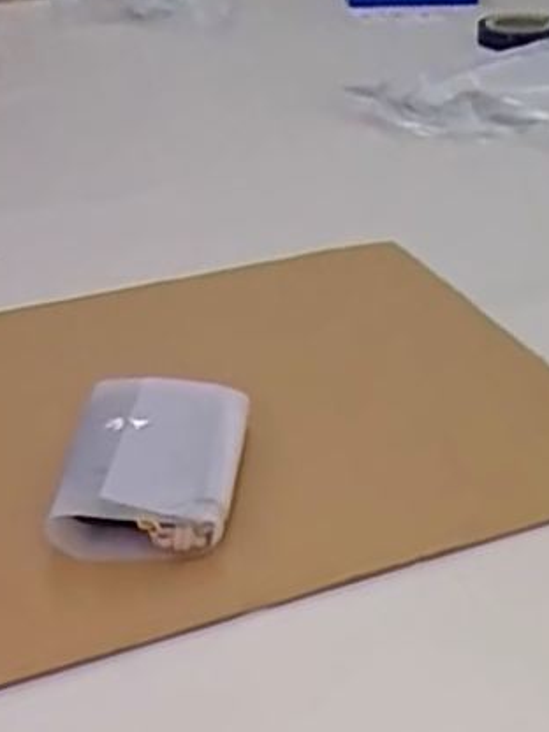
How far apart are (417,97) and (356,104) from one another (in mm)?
68

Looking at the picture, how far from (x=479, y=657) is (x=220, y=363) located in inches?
12.14

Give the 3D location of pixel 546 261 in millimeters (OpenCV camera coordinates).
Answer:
(224, -85, 875)

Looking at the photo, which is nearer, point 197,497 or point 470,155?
point 197,497

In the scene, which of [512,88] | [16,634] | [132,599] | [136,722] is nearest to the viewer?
[136,722]

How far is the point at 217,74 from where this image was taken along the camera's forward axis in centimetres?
144.4

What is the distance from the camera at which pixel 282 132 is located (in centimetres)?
123.2

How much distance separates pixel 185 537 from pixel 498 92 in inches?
33.03

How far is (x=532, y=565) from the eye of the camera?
0.549m

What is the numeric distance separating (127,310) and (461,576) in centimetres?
36.0

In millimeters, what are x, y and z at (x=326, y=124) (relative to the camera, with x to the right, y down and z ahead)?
(58, -265, 1205)

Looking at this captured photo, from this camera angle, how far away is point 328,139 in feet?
3.862

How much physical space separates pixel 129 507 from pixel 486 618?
0.192 metres

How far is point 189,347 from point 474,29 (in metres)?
0.845

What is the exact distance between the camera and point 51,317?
787 millimetres

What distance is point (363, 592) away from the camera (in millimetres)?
533

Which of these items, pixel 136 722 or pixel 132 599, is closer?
pixel 136 722

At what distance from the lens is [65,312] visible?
0.797 m

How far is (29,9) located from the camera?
1706 mm

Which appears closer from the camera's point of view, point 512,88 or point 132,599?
point 132,599

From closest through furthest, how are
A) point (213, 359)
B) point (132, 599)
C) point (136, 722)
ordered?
point (136, 722) < point (132, 599) < point (213, 359)

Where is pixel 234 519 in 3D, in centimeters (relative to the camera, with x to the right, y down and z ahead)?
(-2.2, 8.6, 58.0)

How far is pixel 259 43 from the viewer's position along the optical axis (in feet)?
4.741
